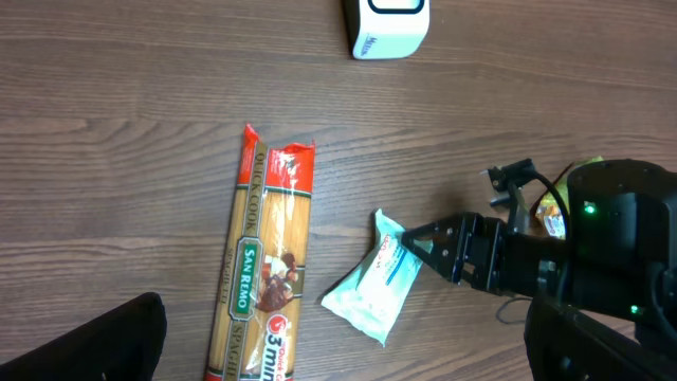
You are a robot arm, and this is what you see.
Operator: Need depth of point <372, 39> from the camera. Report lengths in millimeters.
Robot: 405 millimeters
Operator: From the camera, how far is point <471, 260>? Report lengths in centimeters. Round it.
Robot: 32 centimeters
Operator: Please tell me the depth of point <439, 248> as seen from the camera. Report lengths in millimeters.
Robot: 341 millimeters
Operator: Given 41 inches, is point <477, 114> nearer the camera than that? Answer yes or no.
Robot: yes
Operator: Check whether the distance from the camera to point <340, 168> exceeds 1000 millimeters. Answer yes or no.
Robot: no
